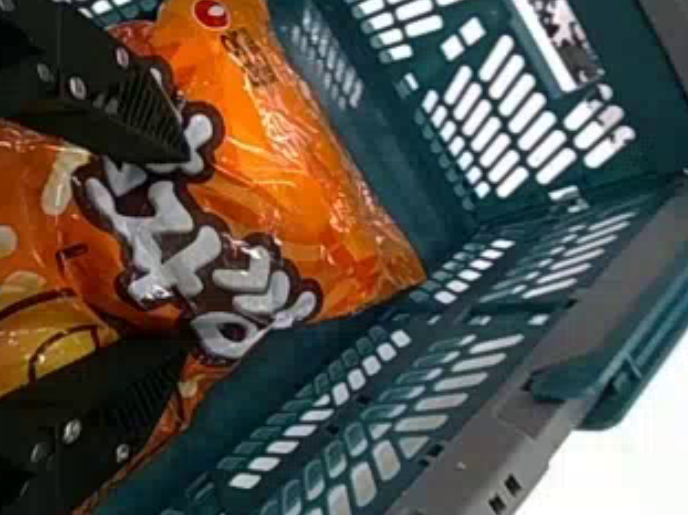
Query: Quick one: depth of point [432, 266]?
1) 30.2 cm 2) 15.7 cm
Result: 1
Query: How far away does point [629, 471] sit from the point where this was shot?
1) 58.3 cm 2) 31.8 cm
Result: 2
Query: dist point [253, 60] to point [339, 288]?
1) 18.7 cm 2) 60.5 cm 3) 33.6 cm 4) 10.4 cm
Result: 4
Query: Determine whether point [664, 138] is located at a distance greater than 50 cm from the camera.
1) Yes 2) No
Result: 2
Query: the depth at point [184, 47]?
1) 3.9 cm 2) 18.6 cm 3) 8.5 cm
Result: 2
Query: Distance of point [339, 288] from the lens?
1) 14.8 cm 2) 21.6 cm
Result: 2
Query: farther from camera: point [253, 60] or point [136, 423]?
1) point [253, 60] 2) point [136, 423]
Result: 1
